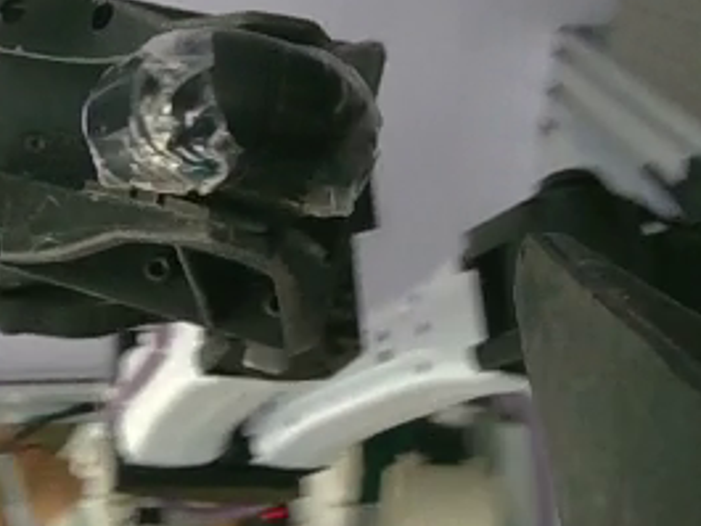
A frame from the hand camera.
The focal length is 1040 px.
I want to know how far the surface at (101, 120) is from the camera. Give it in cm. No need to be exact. 17
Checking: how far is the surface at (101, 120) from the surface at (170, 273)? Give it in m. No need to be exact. 0.07
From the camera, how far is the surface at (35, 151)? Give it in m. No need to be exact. 0.25
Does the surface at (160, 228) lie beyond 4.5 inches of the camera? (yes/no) yes
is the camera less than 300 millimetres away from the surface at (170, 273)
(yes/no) yes
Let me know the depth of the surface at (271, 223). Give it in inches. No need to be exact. 6
